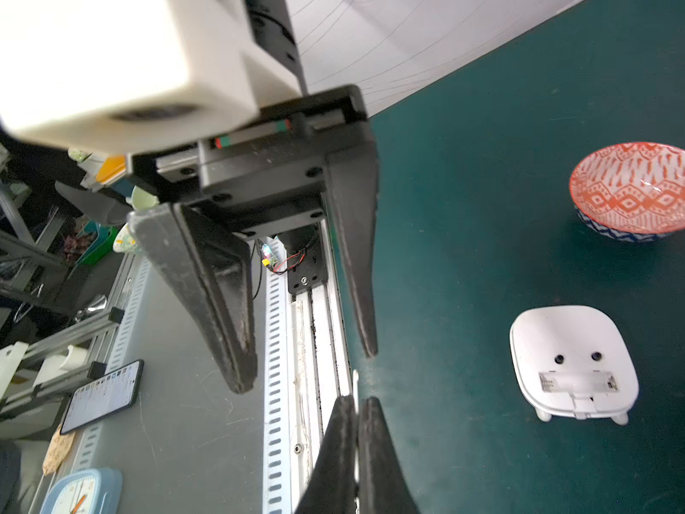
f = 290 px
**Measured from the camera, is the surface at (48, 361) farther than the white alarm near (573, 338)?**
yes

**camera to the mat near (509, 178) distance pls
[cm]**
about 43.9 cm

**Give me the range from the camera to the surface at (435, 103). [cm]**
about 59.9 cm

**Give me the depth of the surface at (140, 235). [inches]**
about 4.5 in

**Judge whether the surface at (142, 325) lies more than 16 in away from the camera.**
yes

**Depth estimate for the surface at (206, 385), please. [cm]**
about 46.3 cm

